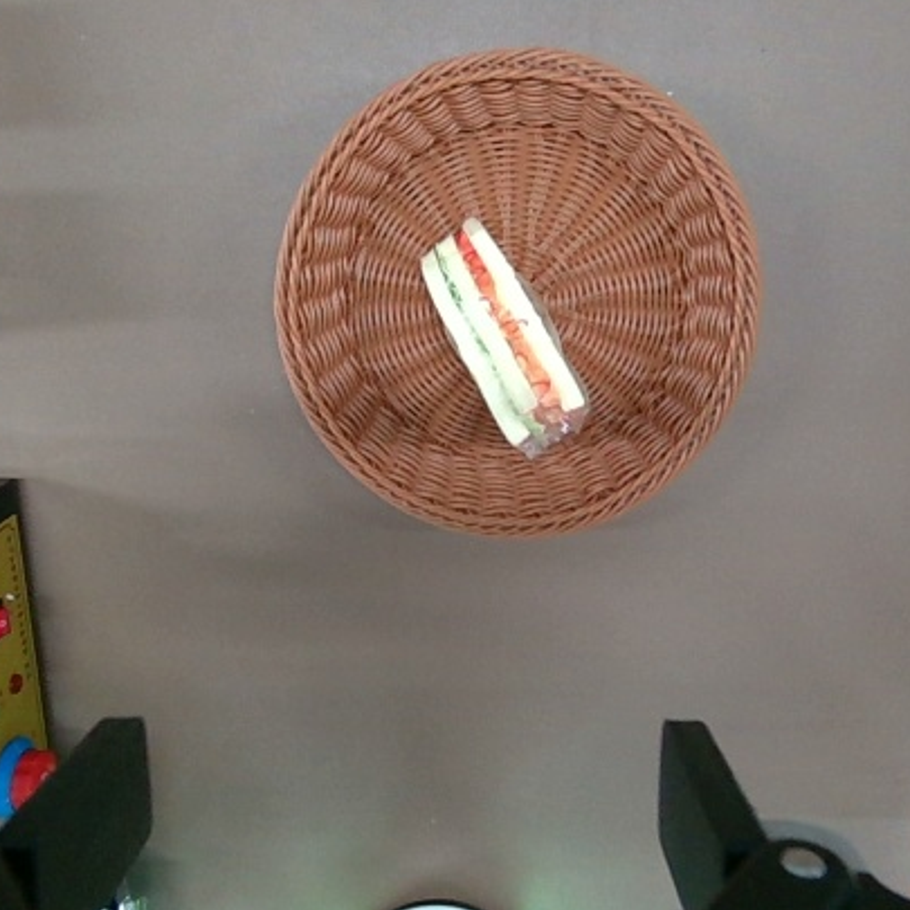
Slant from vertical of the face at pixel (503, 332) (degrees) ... 49°
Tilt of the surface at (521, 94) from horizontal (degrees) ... 63°
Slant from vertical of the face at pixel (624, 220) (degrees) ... 86°
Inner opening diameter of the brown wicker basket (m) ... 0.27 metres
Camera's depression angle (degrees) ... 74°
